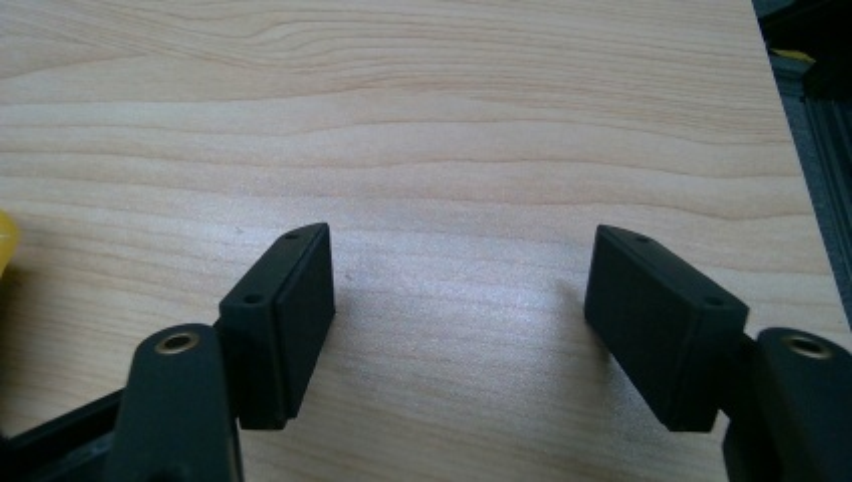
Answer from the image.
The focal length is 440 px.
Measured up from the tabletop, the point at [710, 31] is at 0 mm.
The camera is 104 mm above the tabletop.
